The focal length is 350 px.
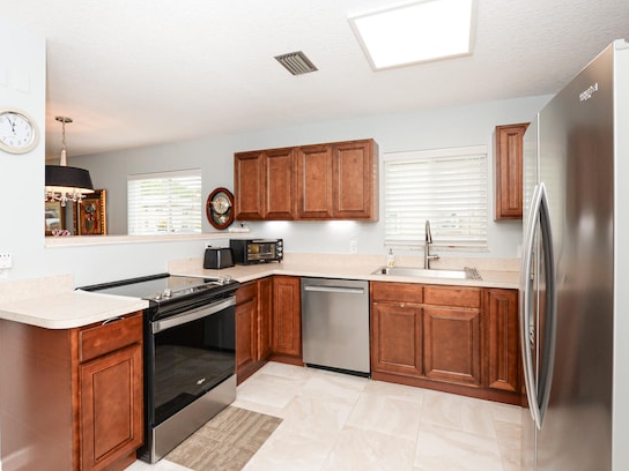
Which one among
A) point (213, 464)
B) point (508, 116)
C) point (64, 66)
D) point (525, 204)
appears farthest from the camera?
point (508, 116)

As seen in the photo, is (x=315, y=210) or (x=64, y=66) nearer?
(x=64, y=66)

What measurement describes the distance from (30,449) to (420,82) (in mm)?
3416

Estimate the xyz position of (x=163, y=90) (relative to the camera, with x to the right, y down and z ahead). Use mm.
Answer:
(-1269, -1218, 2917)

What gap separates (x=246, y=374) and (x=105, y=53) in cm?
268

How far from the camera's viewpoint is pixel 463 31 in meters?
2.06

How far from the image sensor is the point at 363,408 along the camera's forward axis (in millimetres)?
2665

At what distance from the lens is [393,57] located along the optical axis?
7.71 feet

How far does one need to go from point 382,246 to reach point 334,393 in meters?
1.53

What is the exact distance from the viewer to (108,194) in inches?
208

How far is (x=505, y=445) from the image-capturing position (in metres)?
2.26

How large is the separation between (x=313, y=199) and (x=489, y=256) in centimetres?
176

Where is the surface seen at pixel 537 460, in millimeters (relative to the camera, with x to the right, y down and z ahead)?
(879, 890, 1435)

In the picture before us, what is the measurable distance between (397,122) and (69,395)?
340 cm

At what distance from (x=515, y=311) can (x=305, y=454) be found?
1.81 metres

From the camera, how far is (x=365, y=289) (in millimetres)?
3080

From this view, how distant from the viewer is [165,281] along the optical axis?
2651 millimetres

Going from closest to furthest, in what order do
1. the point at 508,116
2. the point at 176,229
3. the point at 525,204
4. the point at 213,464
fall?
the point at 525,204 < the point at 213,464 < the point at 508,116 < the point at 176,229

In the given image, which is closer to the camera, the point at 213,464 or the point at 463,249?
the point at 213,464

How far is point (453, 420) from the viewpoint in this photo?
2532 mm

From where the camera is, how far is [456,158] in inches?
136

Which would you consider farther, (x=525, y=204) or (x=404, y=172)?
(x=404, y=172)

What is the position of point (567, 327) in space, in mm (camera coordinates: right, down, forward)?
(778, 283, 1119)
